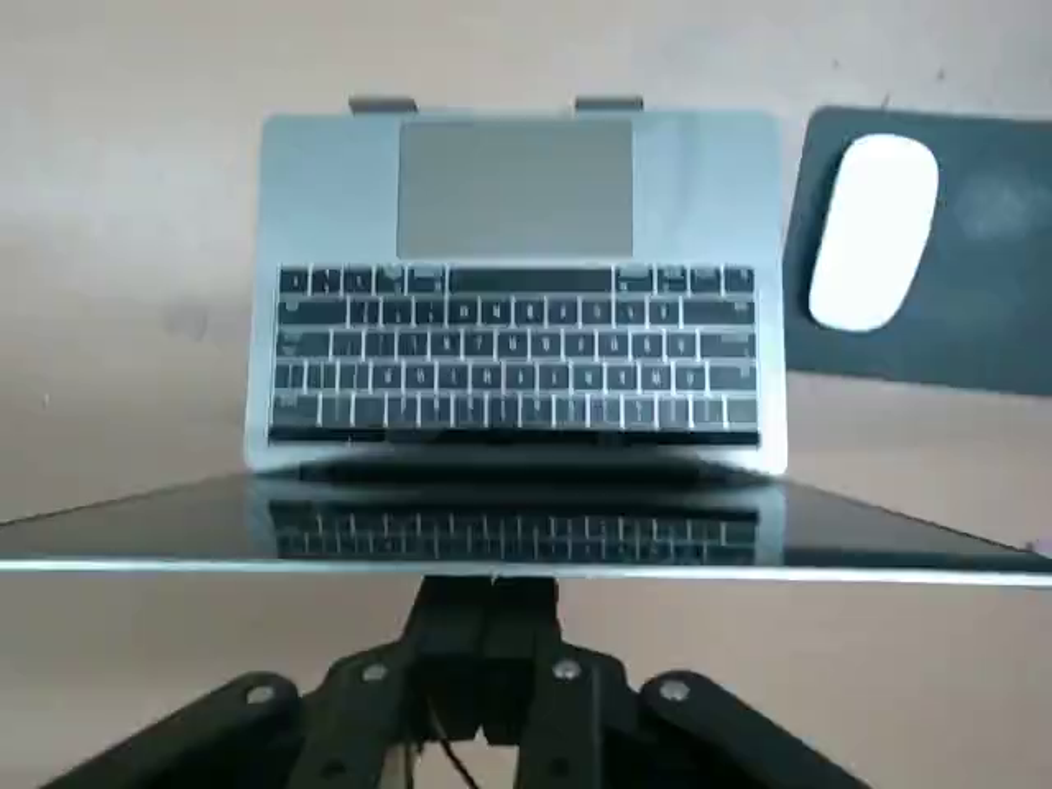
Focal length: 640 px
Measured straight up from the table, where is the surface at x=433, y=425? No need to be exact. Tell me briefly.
Measured up from the table, the surface at x=433, y=425 is at 9 cm.

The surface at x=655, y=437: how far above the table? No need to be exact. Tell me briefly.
Measured up from the table, the surface at x=655, y=437 is at 9 cm.

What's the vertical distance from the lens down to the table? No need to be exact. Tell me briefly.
The lens's height over the table is 42 cm.

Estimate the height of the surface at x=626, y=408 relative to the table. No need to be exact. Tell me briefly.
Measured up from the table, the surface at x=626, y=408 is at 8 cm.

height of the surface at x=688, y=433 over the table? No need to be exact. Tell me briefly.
Measured up from the table, the surface at x=688, y=433 is at 9 cm.

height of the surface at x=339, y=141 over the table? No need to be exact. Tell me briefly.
The surface at x=339, y=141 is 4 cm above the table.

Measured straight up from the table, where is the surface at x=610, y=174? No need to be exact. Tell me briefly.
Measured up from the table, the surface at x=610, y=174 is at 4 cm.

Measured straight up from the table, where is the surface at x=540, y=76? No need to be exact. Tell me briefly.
Measured up from the table, the surface at x=540, y=76 is at 0 cm.

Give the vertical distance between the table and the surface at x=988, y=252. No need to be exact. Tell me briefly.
The surface at x=988, y=252 is 0 cm above the table.

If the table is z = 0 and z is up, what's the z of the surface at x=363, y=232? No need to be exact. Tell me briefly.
Measured up from the table, the surface at x=363, y=232 is at 5 cm.

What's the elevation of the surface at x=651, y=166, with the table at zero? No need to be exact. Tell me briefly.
Measured up from the table, the surface at x=651, y=166 is at 4 cm.

